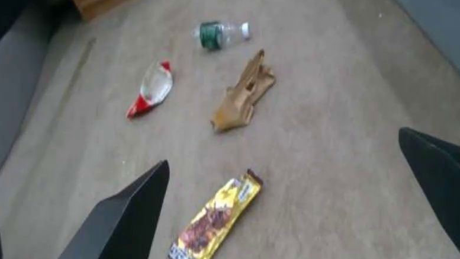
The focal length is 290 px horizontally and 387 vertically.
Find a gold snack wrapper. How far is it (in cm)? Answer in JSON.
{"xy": [198, 242], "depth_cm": 50.6}
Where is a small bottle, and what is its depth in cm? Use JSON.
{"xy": [216, 36], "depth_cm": 84.2}
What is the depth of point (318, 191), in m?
0.50
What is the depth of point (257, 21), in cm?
90.3
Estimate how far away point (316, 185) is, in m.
0.51
